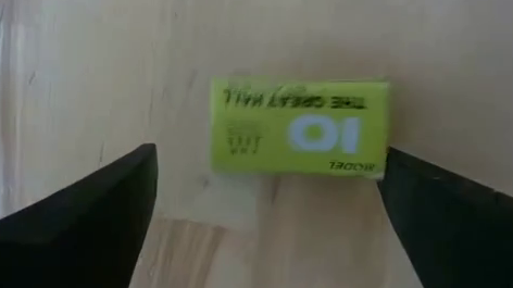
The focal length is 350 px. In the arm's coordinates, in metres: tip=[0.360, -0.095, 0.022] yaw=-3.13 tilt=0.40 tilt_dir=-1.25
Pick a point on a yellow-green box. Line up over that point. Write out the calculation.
Yellow-green box: pixel (299, 128)
Going straight down, the gripper lands at: (269, 161)
Gap right in the image ~ 0.009 m
Gap up in the image ~ 0.011 m
Image right, in the arm's axes = (cos(yaw), sin(yaw)) = (cos(-3.13), sin(-3.13)) = (-1.000, -0.012)
Image up, in the arm's axes = (-sin(yaw), cos(yaw)) = (0.012, -1.000)
Move = gap right * image right + gap up * image up = 0.009 * (-1.000, -0.012) + 0.011 * (0.012, -1.000) = (-0.009, -0.011) m
Goal = tip + move = (0.360, -0.095) + (-0.009, -0.011) = (0.351, -0.106) m
Distance to move = sqrt((-0.009)**2 + (-0.011)**2) = 0.014 m
Lined up before moving (within 0.02 m)? 0.014 < 0.02, so yes
